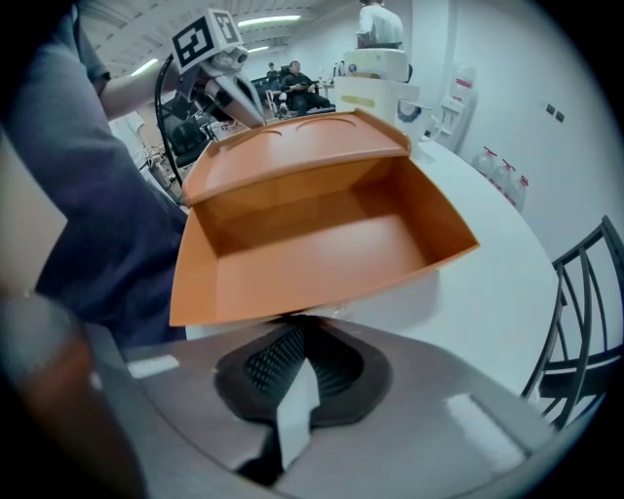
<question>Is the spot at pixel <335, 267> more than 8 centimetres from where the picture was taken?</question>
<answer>Yes</answer>
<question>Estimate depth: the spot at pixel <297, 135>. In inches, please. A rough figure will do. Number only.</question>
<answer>6</answer>
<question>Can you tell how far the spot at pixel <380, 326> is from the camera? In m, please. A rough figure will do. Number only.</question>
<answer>0.11</answer>
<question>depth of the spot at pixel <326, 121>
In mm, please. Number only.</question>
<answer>177</answer>
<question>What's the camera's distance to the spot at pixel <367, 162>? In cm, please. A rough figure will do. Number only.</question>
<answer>16</answer>
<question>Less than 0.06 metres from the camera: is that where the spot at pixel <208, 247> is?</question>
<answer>No</answer>
